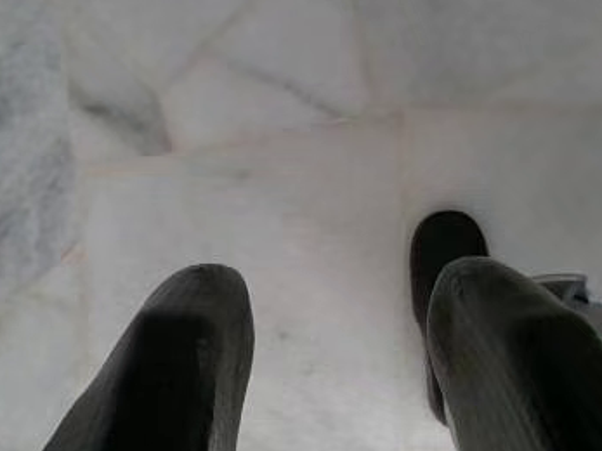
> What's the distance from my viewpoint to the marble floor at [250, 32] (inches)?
About 26.7 inches
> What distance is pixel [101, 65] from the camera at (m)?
About 0.698 meters
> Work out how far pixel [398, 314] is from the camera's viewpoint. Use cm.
About 66.5 centimeters
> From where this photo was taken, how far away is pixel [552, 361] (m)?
About 0.068 meters
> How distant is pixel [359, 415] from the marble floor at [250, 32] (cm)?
About 38.1 centimeters
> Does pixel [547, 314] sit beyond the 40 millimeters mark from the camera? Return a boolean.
True
